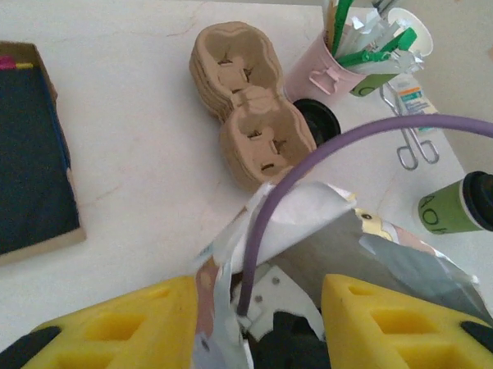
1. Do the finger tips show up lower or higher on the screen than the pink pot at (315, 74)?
lower
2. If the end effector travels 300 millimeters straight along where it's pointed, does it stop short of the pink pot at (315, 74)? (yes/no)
yes
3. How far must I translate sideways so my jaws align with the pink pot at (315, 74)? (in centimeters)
right 8.2
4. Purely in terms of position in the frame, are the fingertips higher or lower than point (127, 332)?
higher
